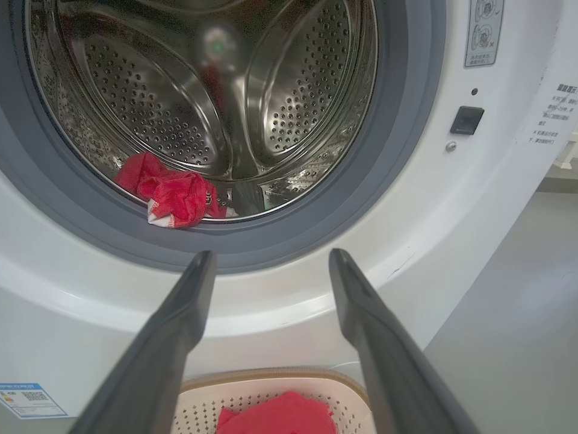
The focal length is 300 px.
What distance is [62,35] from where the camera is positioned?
46.1 cm

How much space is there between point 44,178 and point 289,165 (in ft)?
1.494

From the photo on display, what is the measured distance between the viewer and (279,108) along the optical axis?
579 mm

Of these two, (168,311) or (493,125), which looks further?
(493,125)

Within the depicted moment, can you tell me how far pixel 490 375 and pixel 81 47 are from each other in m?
0.995

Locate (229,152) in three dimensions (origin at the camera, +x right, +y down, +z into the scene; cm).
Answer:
(-12.3, -13.1, 60.3)

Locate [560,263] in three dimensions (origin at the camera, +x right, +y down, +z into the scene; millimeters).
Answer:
(877, 149, 955)

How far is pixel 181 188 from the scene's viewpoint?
339mm

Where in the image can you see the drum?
[259, 197]

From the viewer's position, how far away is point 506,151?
0.261 m

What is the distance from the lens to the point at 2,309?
25.7 centimetres

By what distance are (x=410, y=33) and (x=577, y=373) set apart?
0.822 metres

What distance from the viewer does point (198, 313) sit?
3.27 inches

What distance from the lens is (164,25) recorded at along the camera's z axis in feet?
1.564

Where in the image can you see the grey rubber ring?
(167, 243)

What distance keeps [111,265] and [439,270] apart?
34.9 centimetres

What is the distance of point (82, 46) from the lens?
1.591 feet

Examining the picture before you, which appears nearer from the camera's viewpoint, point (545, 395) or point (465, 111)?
point (465, 111)

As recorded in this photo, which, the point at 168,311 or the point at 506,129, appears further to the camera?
the point at 506,129
